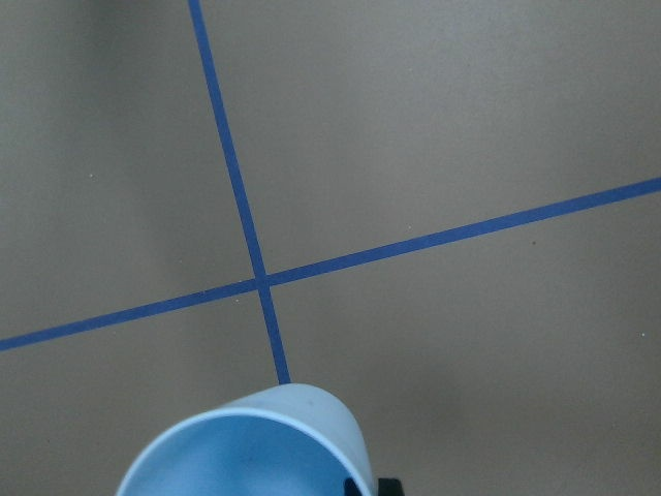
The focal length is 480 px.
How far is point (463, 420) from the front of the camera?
14.52 inches

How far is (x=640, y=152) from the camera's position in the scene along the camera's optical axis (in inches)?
13.99

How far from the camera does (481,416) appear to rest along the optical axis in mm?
367

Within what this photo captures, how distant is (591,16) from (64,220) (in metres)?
0.470

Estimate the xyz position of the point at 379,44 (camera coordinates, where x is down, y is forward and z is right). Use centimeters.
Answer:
(-16.5, 39.0, 4.0)

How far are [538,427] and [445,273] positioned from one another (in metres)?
0.134

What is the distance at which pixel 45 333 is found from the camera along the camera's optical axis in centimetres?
42.7

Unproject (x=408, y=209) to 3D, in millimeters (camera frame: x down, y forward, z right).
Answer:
(-30, 381, 62)

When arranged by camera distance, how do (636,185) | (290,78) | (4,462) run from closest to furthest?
(636,185) → (290,78) → (4,462)

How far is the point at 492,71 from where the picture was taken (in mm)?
375

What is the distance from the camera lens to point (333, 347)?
387 mm

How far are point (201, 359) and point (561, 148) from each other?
1.099ft

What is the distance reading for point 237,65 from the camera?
1.341 feet

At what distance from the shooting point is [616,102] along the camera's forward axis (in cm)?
35.9

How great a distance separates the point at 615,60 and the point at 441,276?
21.0cm

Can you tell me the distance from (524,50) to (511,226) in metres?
0.139

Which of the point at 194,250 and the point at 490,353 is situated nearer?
the point at 490,353

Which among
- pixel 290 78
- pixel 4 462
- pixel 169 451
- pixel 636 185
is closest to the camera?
pixel 169 451

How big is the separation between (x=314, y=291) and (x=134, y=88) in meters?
0.242

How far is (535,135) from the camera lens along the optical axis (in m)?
0.368

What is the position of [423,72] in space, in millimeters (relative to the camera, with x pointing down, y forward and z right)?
(-139, 383, 75)

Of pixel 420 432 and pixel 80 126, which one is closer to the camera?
pixel 420 432
